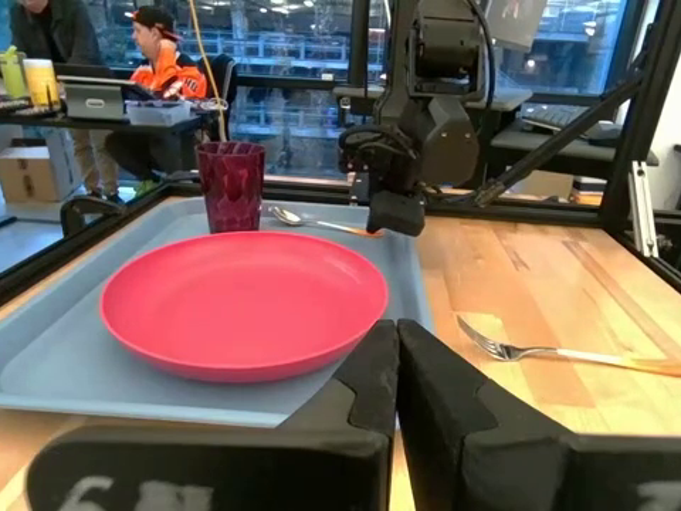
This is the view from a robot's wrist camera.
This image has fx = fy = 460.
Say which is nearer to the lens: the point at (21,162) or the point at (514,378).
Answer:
point at (514,378)
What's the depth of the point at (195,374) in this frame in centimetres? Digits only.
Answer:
33.0
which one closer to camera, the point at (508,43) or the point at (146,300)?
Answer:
point at (146,300)
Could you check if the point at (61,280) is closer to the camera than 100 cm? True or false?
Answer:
True
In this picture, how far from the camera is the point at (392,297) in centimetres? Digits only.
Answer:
50.5
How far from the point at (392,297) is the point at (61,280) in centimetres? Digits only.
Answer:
33.1
